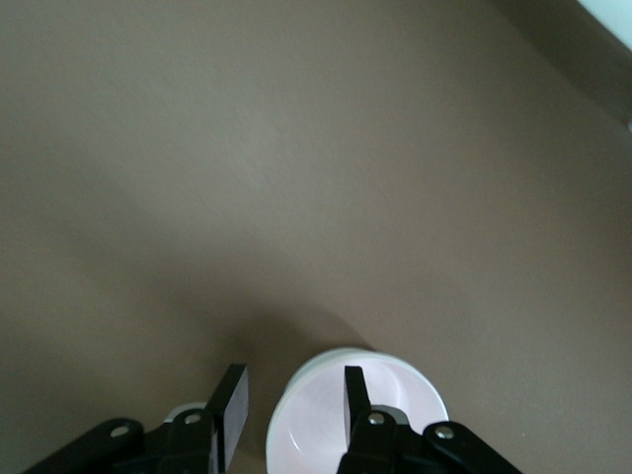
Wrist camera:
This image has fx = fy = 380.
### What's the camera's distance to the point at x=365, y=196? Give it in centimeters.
27.9 centimeters

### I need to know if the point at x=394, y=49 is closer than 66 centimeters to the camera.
Yep

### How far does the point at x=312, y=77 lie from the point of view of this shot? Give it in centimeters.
26.8 centimeters

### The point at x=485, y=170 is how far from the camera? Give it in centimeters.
29.2 centimeters

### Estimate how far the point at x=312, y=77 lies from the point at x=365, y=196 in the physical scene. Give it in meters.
0.092 meters

